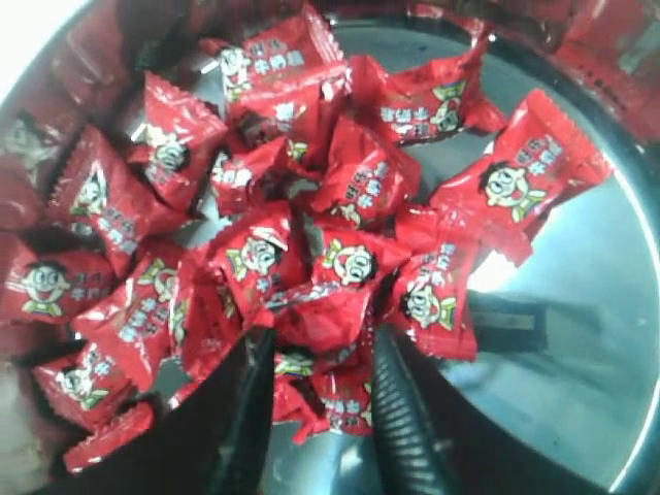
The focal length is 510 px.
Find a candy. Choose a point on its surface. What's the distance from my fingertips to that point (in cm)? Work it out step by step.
Where the fingertips would meet: pixel (326, 360), depth ≈ 12.0 cm
Candy: pixel (48, 288), depth ≈ 14.8 cm
Ahead = object depth - fingertip depth = 14.8 - 12.0 = 2.8 cm
Right of the fingertips ≈ -8.0 cm
Down from the fingertips ≈ -1.4 cm
Total distance = √(ahead² + right² + down²) = √(2.8² + (-8.0)² + (-1.4)²) = 8.6 cm
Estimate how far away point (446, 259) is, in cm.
14.5
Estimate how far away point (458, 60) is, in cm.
13.9
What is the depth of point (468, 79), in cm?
14.1
